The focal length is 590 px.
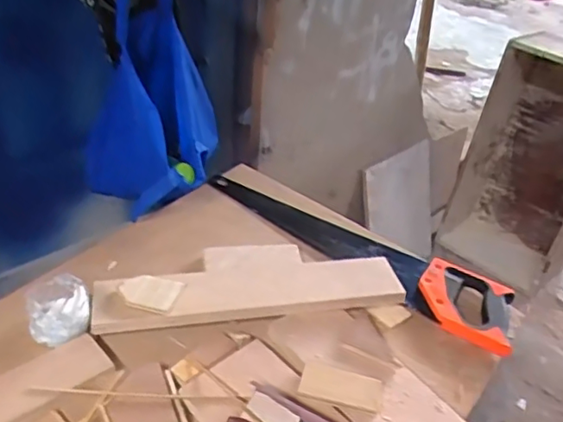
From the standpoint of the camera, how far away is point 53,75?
923mm

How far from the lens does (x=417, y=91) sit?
1.87m

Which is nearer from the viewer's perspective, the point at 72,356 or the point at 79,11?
the point at 72,356

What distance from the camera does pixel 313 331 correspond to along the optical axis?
72.8 centimetres

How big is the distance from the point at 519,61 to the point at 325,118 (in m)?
0.70

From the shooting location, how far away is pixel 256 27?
46.53 inches

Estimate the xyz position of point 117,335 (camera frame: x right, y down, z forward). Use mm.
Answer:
(-194, 147, 704)

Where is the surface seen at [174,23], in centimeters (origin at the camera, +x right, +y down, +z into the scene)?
(-16.0, -28.0, 88.9)

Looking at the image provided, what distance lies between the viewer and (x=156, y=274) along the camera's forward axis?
798mm

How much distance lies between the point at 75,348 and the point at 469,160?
1.84 meters

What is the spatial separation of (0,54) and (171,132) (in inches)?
11.08

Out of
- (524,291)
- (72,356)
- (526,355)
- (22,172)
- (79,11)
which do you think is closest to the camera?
(72,356)

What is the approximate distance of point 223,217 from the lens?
92.2 cm

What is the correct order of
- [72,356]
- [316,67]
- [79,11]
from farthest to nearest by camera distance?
[316,67] → [79,11] → [72,356]

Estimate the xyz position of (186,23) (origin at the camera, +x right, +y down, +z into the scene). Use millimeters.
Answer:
(-176, -348, 1104)

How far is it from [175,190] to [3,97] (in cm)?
32.1

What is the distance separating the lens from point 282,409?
61.1cm

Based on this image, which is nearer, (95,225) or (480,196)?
(95,225)

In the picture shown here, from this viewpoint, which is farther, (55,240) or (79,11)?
(55,240)

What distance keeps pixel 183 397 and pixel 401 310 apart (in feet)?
1.02

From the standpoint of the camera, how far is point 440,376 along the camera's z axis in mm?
723

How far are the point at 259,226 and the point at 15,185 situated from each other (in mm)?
428

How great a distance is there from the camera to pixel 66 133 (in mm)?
974
